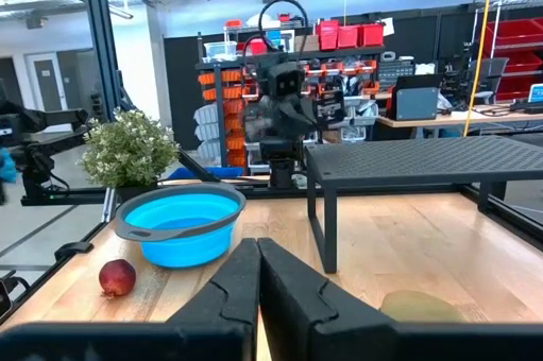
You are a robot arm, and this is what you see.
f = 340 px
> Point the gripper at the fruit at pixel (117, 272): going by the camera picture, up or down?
down
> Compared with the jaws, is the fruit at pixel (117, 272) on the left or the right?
left
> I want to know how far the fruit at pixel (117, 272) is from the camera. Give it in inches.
17.5
